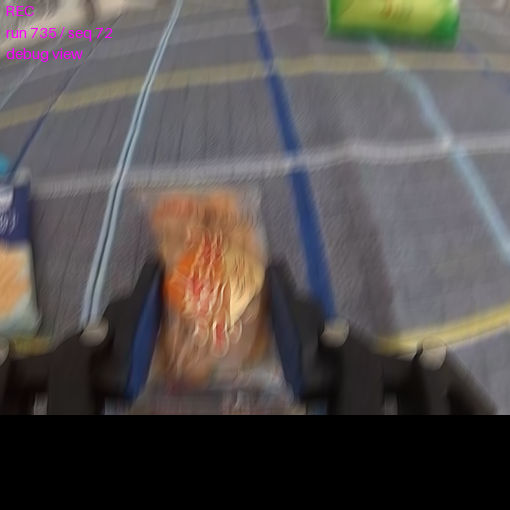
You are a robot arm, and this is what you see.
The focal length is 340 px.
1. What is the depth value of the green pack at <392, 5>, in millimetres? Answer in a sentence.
The depth of the green pack at <392, 5> is 249 millimetres.
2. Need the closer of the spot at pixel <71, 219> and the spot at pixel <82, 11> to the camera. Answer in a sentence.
Weighing the spot at pixel <71, 219> against the spot at pixel <82, 11> for camera distance, the nearer is the spot at pixel <71, 219>.
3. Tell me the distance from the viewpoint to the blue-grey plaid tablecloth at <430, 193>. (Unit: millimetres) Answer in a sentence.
The camera sees the blue-grey plaid tablecloth at <430, 193> at a depth of 163 millimetres.
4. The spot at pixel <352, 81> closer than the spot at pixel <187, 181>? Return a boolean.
False
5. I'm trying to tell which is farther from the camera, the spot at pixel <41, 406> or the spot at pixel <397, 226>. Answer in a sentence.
Checking the spot at pixel <41, 406> against the spot at pixel <397, 226>, the farther from the camera turns out to be the spot at pixel <397, 226>.
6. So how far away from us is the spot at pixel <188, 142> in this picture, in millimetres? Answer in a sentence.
The spot at pixel <188, 142> is at a depth of 207 millimetres.
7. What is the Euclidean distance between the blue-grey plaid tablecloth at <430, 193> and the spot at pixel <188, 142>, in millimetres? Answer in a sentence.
The Euclidean distance from the blue-grey plaid tablecloth at <430, 193> to the spot at pixel <188, 142> measures 148 millimetres.
